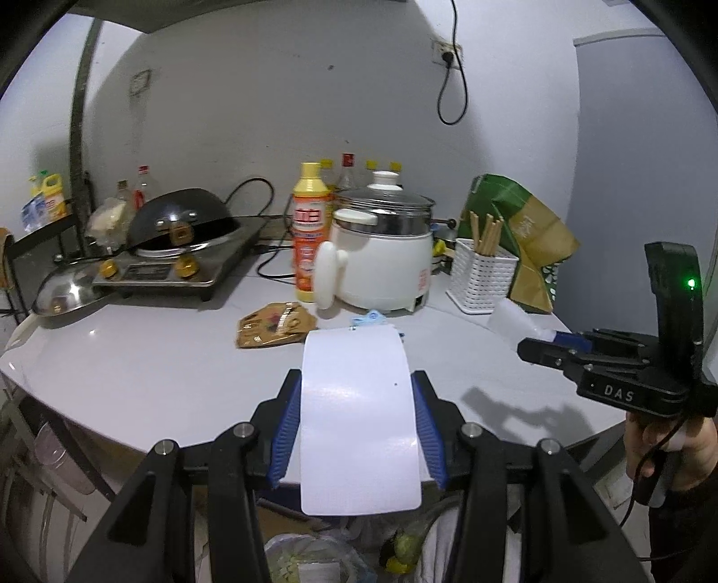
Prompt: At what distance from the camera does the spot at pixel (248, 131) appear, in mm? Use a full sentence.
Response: Relative to the camera, the spot at pixel (248, 131) sits at a depth of 636 mm.

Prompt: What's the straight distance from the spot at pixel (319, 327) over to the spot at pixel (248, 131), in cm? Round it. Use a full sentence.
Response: Taking depth into account, the spot at pixel (319, 327) and the spot at pixel (248, 131) are 63 cm apart.

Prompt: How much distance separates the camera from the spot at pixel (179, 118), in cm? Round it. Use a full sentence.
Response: From the lens, the spot at pixel (179, 118) is about 58 cm away.

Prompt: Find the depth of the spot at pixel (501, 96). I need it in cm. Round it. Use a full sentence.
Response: The spot at pixel (501, 96) appears at a camera distance of 57 cm.

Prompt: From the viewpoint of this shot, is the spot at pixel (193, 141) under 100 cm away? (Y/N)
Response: Y

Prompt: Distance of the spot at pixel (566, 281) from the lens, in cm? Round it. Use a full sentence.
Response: From the lens, the spot at pixel (566, 281) is about 59 cm away.

